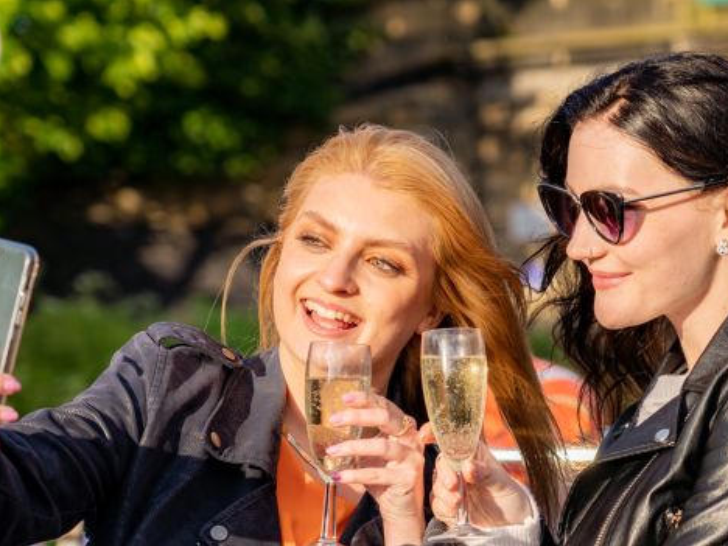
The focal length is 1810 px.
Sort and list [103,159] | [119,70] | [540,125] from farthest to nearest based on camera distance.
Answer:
[103,159]
[119,70]
[540,125]

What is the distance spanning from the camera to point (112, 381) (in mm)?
3120

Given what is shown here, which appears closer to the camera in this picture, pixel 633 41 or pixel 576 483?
pixel 576 483

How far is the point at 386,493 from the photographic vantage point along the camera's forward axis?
9.49 feet

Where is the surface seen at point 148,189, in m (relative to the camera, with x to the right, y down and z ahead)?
(-2.70, -1.05, 22.85)

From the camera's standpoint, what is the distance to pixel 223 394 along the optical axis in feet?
10.4

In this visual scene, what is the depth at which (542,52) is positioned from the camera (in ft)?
70.3

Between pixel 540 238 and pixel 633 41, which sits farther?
pixel 633 41

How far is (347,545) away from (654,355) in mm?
834

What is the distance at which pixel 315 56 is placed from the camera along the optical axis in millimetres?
20444

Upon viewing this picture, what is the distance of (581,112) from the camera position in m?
3.16

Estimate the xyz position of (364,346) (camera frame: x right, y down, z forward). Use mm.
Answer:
(1, 114, 2827)

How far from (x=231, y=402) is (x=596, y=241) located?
0.71 m

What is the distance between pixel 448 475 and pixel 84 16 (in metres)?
15.0

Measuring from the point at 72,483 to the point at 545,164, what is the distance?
1.07 m

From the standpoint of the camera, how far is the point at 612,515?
8.86ft

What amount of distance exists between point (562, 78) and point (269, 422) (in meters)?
18.8

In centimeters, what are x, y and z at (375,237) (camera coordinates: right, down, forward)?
(2, -6, 318)

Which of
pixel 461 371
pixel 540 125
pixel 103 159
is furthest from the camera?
pixel 103 159

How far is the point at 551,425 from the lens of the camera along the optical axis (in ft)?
11.3

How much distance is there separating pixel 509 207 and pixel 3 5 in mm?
7842

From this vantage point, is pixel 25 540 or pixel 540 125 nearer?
pixel 25 540

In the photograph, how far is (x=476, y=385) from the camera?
2.71 m
